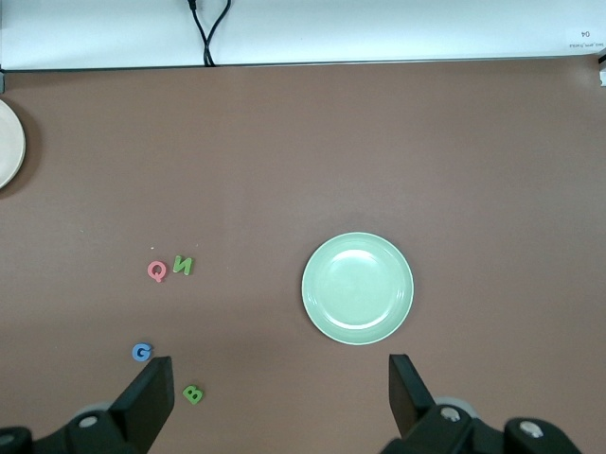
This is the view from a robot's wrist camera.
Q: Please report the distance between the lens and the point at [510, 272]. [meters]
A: Somewhere near 0.676 meters.
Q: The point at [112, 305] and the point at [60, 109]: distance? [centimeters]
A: It's about 38.5 centimeters.
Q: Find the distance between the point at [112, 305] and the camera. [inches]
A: Roughly 26.1 inches.
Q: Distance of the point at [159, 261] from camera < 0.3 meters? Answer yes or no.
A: no
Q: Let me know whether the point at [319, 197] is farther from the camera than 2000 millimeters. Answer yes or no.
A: no
